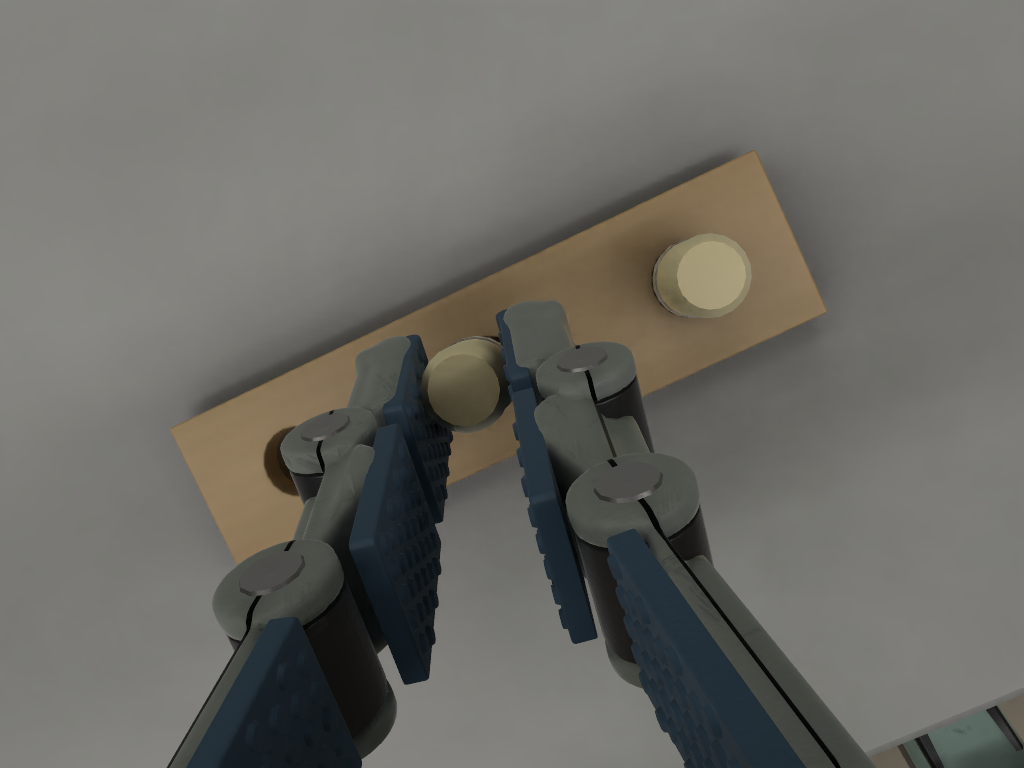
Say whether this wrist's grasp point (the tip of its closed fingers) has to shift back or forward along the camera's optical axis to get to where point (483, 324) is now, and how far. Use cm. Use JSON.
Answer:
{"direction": "forward", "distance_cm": 4.3}

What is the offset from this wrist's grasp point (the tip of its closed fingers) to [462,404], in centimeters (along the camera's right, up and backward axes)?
(-0.2, 0.3, 0.3)

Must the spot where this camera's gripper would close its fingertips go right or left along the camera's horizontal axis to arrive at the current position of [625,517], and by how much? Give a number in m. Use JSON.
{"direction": "right", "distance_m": 0.020}

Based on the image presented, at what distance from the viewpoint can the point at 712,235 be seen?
179 millimetres

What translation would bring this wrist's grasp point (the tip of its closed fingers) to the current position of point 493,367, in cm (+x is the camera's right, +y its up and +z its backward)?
(0.4, 0.9, 0.4)

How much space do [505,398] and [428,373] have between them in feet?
0.048

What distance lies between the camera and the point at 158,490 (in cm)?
23.6

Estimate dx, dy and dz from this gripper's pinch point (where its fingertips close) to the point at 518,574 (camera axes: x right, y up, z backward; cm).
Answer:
(0.8, -4.1, -6.2)

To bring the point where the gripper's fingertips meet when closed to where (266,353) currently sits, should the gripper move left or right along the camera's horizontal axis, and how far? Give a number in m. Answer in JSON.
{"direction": "left", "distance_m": 0.054}

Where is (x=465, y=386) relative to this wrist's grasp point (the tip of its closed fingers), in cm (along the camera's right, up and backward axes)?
(-0.1, 0.6, 0.4)

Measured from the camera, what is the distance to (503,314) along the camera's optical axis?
0.593ft

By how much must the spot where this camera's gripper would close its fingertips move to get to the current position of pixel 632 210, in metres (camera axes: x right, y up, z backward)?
(0.034, 0.045, -0.039)

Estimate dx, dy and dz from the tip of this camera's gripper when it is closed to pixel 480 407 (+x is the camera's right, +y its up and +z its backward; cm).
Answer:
(0.1, 0.2, 0.4)

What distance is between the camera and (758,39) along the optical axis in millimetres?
217

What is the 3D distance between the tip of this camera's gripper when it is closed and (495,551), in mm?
72

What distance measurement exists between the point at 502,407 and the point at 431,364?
0.015 metres

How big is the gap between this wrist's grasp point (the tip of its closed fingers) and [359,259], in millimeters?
75

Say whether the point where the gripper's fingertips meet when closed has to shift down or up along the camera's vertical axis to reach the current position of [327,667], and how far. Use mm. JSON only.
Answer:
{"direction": "down", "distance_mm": 28}

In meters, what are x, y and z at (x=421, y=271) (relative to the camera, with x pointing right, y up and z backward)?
(-0.022, 0.027, -0.227)

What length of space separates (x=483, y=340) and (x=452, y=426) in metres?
0.026
